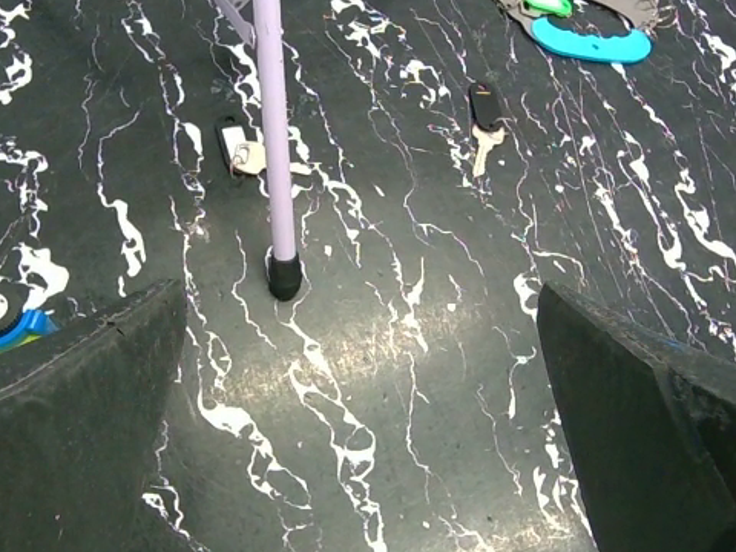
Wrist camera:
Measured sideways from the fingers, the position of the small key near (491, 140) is 3.8in right.
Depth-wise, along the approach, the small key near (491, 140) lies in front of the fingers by 10.5in.
